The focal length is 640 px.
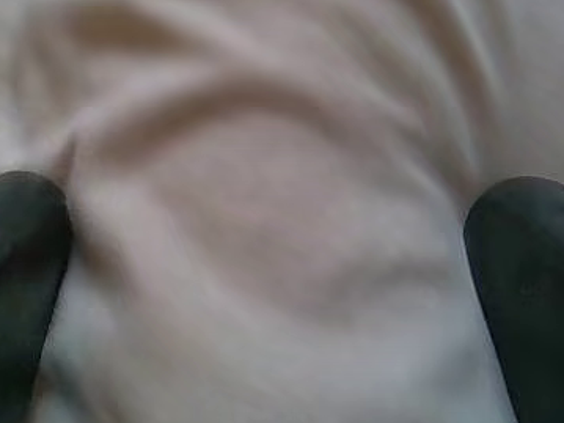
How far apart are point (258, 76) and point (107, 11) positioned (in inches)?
1.10

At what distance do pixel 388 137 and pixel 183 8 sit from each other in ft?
0.120

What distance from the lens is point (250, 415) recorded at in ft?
0.248

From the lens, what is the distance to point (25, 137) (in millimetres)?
108

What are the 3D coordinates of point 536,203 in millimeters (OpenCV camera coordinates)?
(34, -1, 87)

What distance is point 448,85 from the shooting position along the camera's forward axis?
9.9 centimetres

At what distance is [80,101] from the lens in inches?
3.93

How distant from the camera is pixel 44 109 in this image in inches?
4.16

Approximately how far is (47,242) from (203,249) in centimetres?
2.0

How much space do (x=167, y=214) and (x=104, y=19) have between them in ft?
0.120

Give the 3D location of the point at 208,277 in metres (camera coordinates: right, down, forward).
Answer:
(-0.009, 0.009, 0.082)

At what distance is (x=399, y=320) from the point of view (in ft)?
0.269

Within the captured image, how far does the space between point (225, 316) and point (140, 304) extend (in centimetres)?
1.2

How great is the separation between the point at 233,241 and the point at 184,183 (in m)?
0.011

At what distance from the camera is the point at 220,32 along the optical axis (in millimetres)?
95

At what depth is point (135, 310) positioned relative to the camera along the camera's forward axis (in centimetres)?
8.1

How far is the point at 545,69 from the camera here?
0.328 feet

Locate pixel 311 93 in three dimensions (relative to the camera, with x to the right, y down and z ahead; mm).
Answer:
(4, -17, 93)
